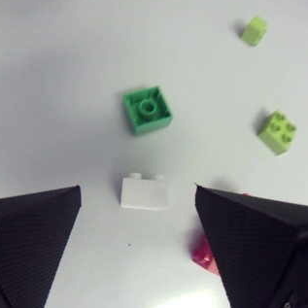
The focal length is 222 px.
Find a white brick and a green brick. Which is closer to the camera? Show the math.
White brick: at (145, 189), depth ≈ 14.3 cm
Green brick: at (149, 109), depth ≈ 18.3 cm
Compare the depths: 14.3 < 18.3
Closer: white brick
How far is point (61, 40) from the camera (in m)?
0.224
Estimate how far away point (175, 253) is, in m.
0.156
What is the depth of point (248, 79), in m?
0.226
